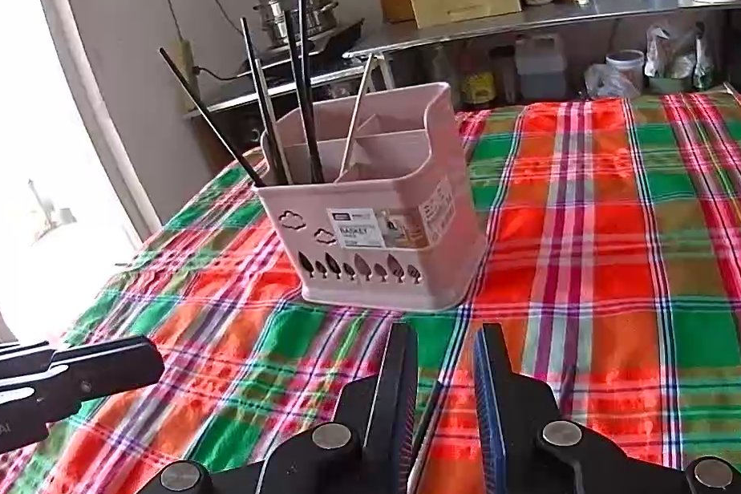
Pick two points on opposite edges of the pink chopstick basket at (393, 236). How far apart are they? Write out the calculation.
Physical span ≈ 18.1 cm
Edges: (342, 97), (393, 309)
Span in pixels = √((393 - 342)² + (309 - 97)²) = 218 px
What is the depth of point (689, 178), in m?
0.423
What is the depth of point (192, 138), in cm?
155.1
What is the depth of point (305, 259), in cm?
39.2
